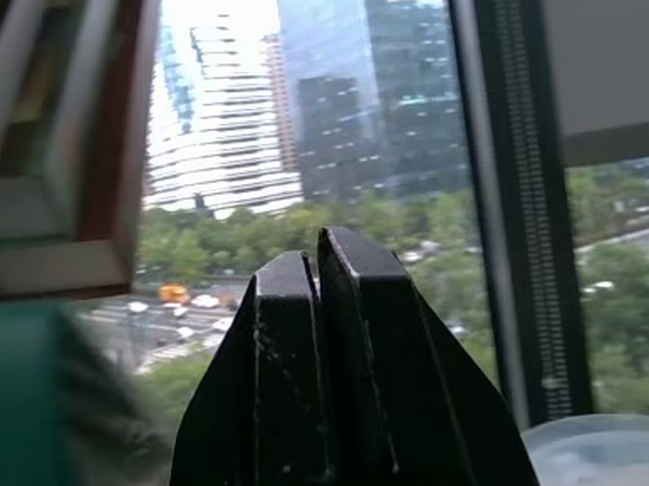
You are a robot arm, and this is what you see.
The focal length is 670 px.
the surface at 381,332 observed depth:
7.2 centimeters
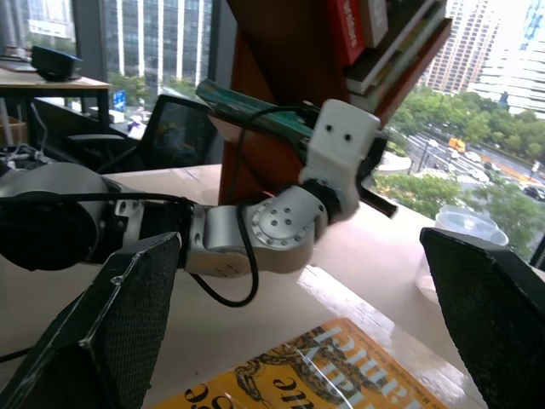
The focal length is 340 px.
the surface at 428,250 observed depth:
9.7 centimeters
